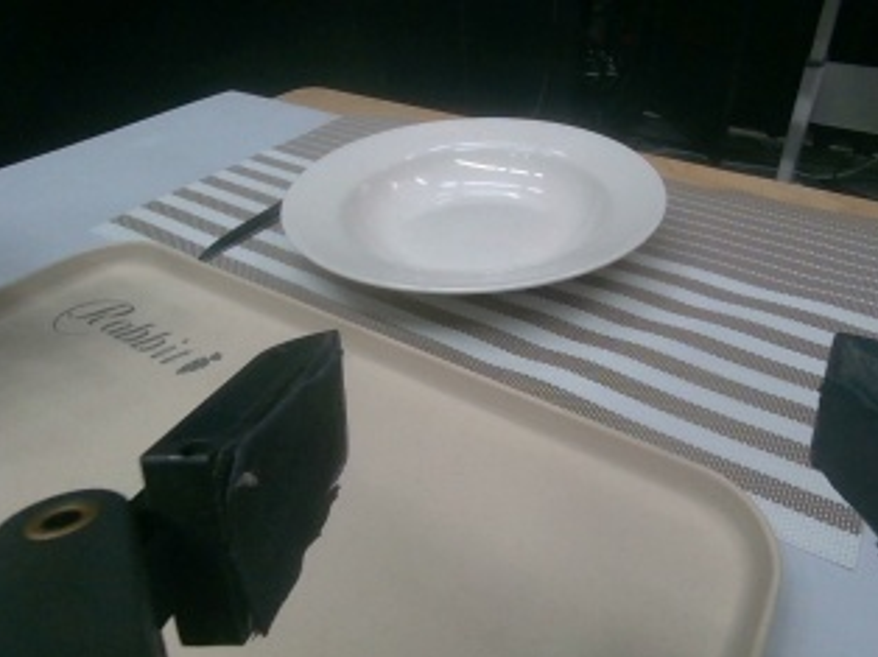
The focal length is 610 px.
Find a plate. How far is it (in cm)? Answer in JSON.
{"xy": [468, 205], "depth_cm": 38.6}
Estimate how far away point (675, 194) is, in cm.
41.3
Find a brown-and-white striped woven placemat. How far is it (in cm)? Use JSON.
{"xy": [669, 345], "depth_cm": 28.8}
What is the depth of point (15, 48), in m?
0.606
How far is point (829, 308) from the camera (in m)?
0.309
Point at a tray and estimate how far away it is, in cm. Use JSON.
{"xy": [535, 546], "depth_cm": 20.5}
